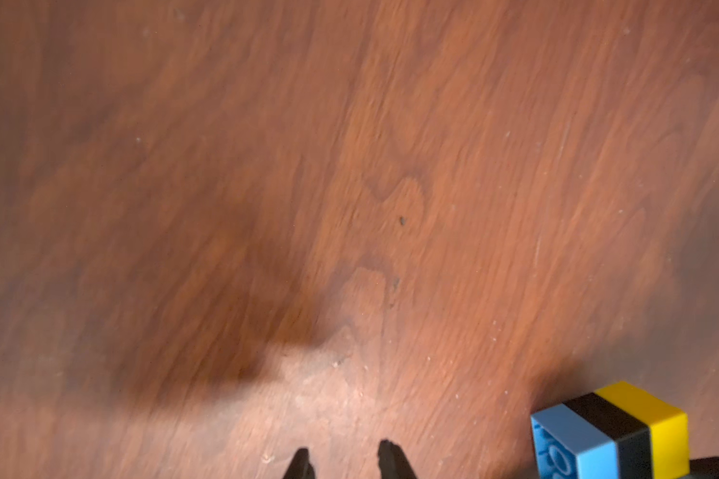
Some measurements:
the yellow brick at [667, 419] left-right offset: Right 6 inches
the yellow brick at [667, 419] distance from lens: 6 inches
